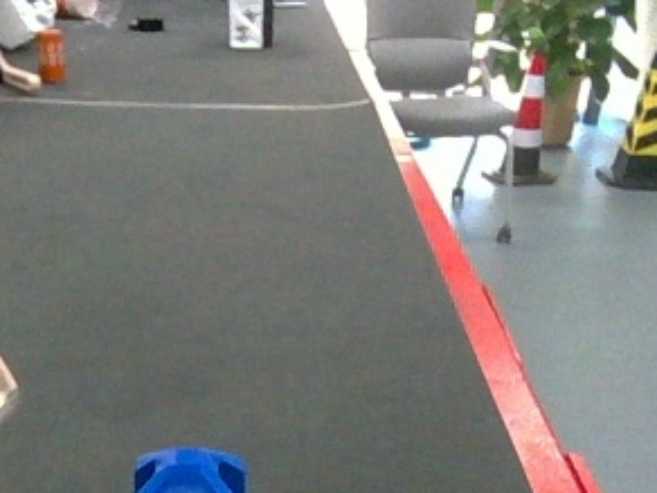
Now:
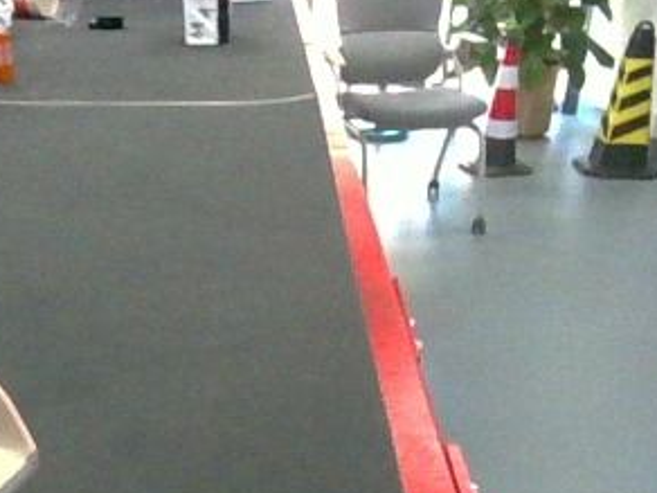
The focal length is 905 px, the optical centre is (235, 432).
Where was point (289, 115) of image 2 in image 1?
[348, 120]
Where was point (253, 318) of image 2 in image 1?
[349, 323]
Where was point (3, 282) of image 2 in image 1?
[92, 282]
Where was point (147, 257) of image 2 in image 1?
[231, 260]
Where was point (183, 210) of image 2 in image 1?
[259, 214]
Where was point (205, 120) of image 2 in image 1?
[264, 124]
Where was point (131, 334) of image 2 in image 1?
[230, 337]
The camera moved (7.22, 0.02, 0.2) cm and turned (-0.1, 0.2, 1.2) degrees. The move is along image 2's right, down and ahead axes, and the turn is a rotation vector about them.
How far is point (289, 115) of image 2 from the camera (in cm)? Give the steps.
In image 1: (348, 120)
Lens distortion: small
Corrected for the turn = (348, 120) rotated by (0.1, -0.2, -1.2) degrees = (338, 116)
Parallax in x = 338 - 289 = 49 px
Pixels from centre = 338 - 235 = 103 px
Depth = (focal length · move right - pixels from centre · move ahead) / parallax = (905 · 7.22 - 103 · 0.2) / 49 = (6534.1 - 20.6) / 49 = 6513.5 / 49 = 132.9 cm
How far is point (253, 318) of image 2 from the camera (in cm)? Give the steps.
In image 1: (349, 323)
Lens distortion: small
Corrected for the turn = (349, 323) rotated by (0.1, -0.2, -1.2) degrees = (343, 319)
Parallax in x = 343 - 253 = 90 px
Pixels from centre = 343 - 235 = 108 px
Depth = (focal length · move right - pixels from centre · move ahead) / parallax = (905 · 7.22 - 108 · 0.2) / 90 = (6534.1 - 21.6) / 90 = 6512.5 / 90 = 72.4 cm
